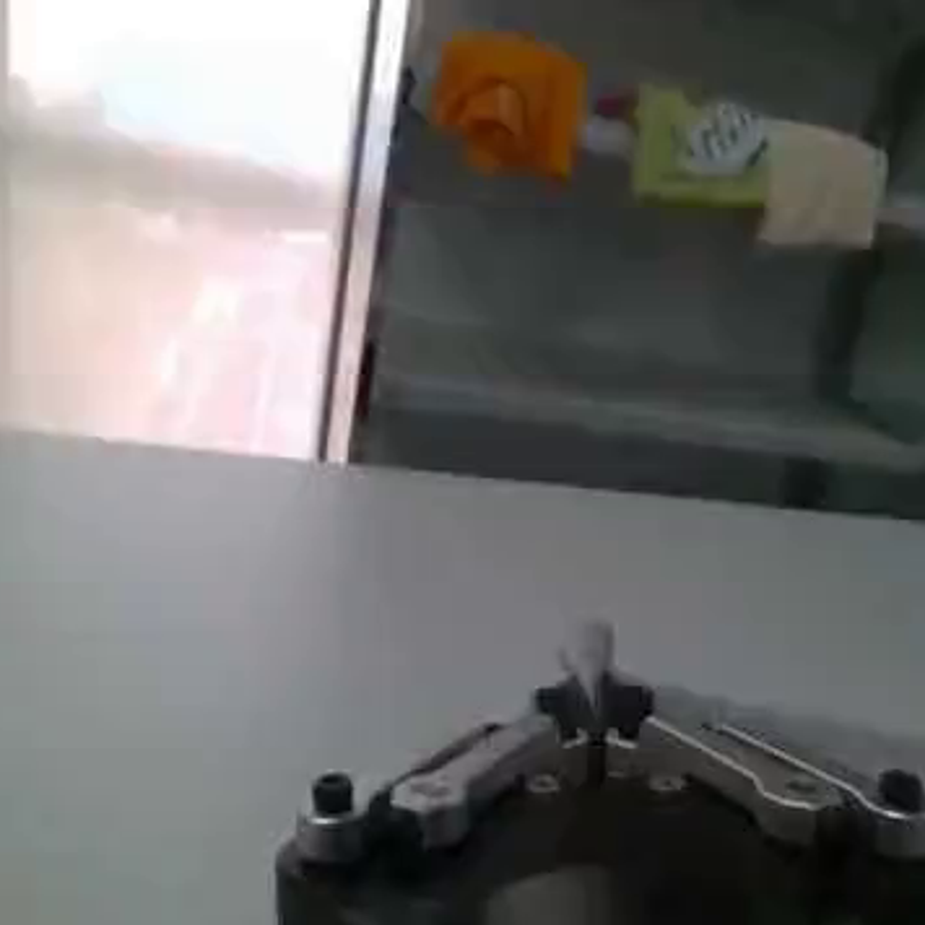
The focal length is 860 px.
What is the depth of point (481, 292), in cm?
146.6
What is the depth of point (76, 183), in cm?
148.4
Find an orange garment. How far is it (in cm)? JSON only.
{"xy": [510, 94], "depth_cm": 100.0}
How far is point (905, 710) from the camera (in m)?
0.42
